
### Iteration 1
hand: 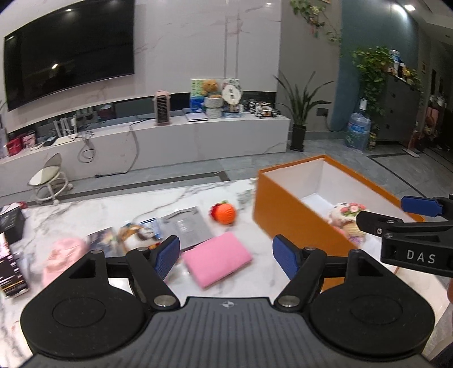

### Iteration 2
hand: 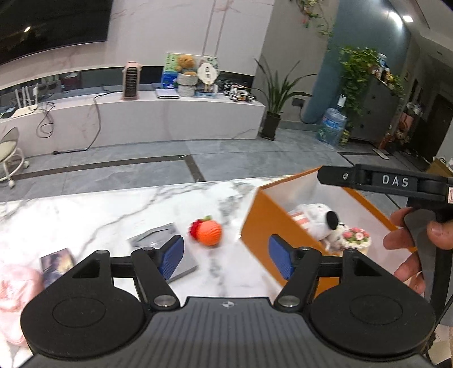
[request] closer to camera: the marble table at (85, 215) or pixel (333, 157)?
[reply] The marble table at (85, 215).
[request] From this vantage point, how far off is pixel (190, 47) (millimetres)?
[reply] 1258 mm.
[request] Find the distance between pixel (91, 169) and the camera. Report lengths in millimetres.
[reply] 1021 mm.
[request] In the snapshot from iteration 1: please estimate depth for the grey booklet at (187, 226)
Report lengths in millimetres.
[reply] 389 mm.
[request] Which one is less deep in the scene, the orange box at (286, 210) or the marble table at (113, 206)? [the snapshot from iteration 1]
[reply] The orange box.
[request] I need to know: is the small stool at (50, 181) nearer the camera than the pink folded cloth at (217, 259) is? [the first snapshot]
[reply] No.
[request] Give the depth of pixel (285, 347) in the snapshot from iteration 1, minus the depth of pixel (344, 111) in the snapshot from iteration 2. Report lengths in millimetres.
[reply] -2003 mm.
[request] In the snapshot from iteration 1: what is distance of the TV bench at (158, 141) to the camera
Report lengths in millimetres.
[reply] 1406 mm.
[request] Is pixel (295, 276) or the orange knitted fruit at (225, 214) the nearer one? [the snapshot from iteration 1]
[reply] Pixel (295, 276).
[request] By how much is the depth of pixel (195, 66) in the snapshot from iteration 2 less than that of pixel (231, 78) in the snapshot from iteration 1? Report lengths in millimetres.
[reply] 256 mm.
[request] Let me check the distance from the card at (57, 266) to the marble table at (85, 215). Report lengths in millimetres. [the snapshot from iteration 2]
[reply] 131 mm.
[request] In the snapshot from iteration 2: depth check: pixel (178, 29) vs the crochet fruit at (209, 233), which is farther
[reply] Pixel (178, 29).
